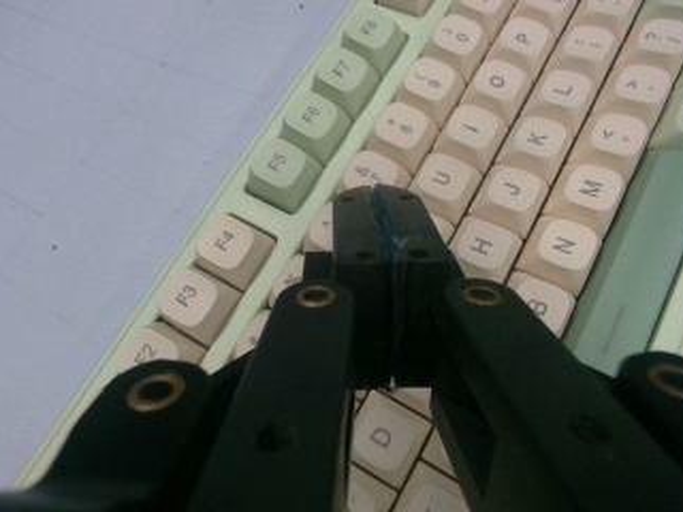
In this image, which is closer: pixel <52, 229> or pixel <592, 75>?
Pixel <592, 75>
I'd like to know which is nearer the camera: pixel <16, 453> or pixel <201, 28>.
Pixel <16, 453>
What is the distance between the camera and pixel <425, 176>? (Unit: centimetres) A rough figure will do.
Approximately 13 cm
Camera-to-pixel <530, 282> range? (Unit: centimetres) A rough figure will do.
Approximately 12 cm
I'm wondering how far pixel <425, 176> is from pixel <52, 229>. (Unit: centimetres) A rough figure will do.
Approximately 16 cm
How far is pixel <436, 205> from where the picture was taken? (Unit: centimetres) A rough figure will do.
Approximately 13 cm
